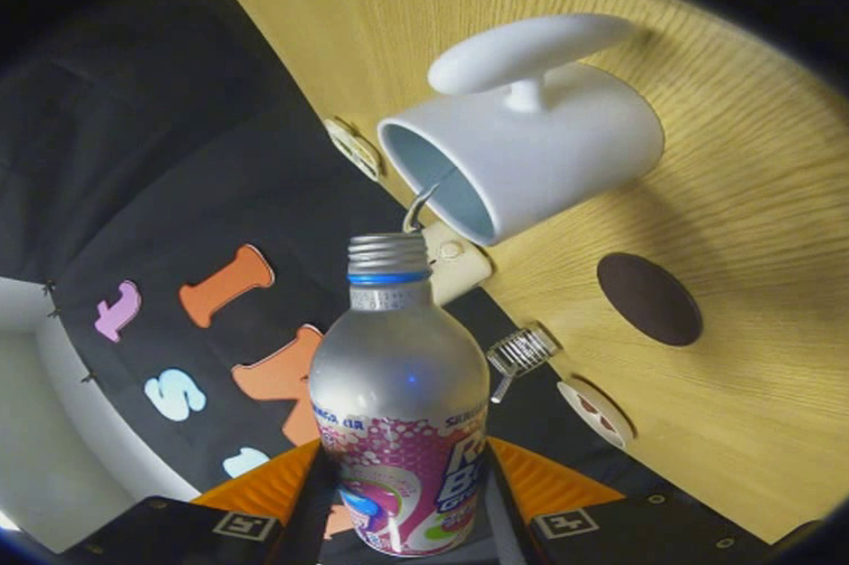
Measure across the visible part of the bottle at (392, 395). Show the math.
Actual size ≈ 5.7 cm
Edge pixels: (316, 416), (487, 371)
Size in pixels = √((487 - 316)² + (416 - 371)²) = 177 px
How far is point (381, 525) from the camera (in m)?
0.119
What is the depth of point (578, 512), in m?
0.072
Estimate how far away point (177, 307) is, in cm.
76.4
